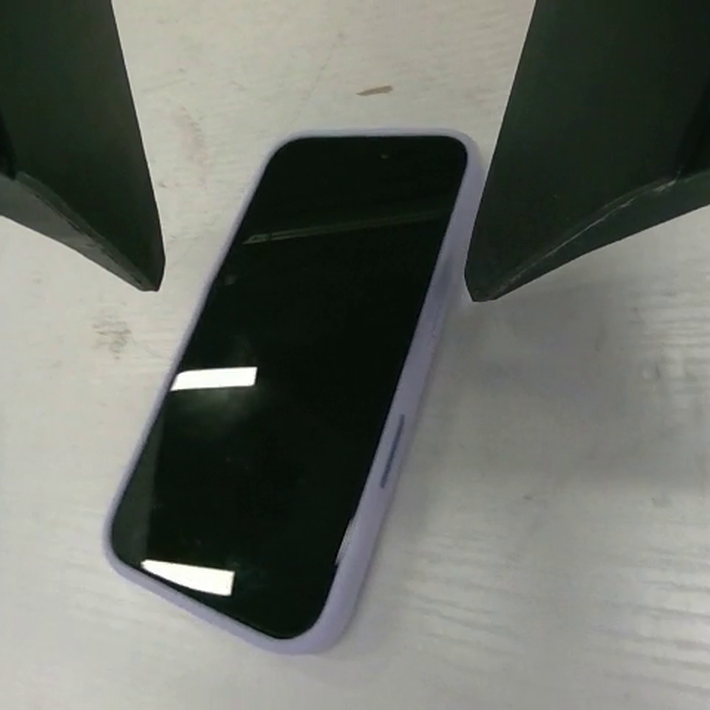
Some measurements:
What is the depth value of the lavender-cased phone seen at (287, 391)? about 165 millimetres
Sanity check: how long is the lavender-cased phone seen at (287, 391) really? about 153 millimetres
